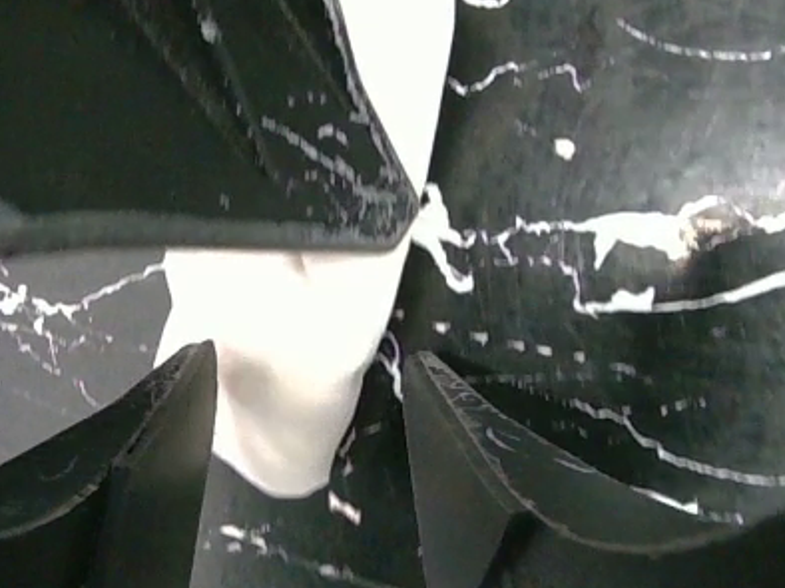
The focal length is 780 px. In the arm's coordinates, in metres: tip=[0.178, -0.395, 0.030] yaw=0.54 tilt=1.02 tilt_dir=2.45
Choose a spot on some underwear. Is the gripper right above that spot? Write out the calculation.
Underwear: at (375, 2)
Going straight down, the gripper lands at: (326, 365)
Gap right in the image ≈ 0.010 m
Gap up in the image ≈ 0.072 m
Image right, in the arm's axes = (cos(yaw), sin(yaw)) = (cos(0.54), sin(0.54)) = (0.858, 0.514)
Image up, in the arm's axes = (-sin(yaw), cos(yaw)) = (-0.514, 0.858)
Move = gap right * image right + gap up * image up = 0.010 * (0.858, 0.514) + 0.072 * (-0.514, 0.858) = (-0.028, 0.067) m
Target = tip + move = (0.178, -0.395) + (-0.028, 0.067) = (0.150, -0.328) m
Distance to move = sqrt((-0.028)^2 + 0.067^2) = 0.073 m
Lined up (within 0.02 m)? 0.073 >= 0.02, so no
